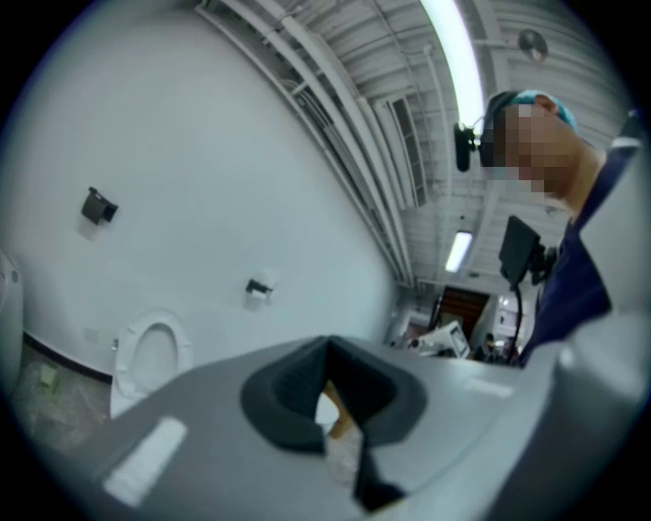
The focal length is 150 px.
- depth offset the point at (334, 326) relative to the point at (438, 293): -1.78 meters
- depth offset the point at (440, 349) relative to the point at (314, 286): -1.38 meters
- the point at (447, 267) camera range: 2.26 meters
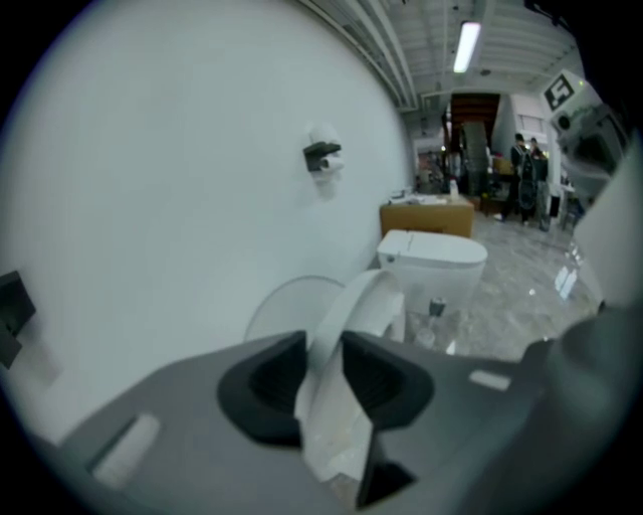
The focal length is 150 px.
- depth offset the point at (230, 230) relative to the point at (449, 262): -0.28 meters
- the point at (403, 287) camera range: 0.89 meters
